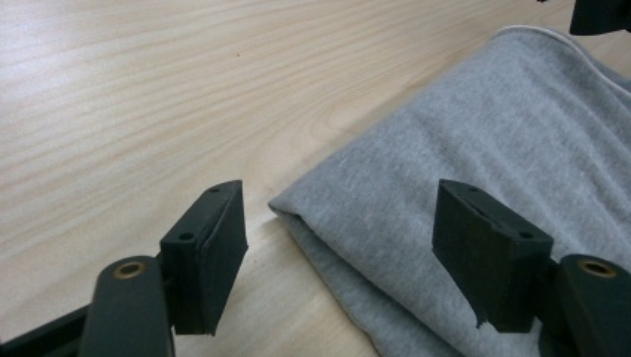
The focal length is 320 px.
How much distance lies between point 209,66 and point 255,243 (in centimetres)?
11.1

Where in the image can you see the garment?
(506,134)

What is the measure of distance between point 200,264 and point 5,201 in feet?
0.354

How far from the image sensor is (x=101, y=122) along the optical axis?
0.149 m

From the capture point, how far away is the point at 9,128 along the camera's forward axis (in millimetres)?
137

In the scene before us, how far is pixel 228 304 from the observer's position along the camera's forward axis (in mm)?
121

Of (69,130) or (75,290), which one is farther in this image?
(69,130)

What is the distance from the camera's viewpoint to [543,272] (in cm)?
6.6

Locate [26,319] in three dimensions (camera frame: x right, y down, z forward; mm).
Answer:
(-93, 45, 104)

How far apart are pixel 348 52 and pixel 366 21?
0.165ft

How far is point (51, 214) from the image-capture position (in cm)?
12.2

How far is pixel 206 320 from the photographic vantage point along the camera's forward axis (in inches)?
2.75

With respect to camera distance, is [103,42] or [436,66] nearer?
[103,42]

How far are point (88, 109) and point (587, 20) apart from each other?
0.834 ft

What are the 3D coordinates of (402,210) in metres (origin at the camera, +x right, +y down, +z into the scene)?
(0.035, 0.013, 0.130)

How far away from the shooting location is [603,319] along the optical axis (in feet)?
0.163

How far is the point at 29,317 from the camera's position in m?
0.104

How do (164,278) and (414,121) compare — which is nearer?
(164,278)
